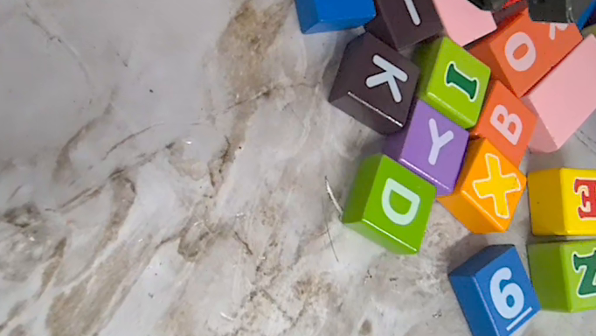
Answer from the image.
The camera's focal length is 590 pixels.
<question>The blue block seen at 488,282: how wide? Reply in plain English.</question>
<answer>I'd say 0.032 m.</answer>
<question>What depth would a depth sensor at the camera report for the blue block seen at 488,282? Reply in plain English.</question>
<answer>0.249 m, roughly.</answer>
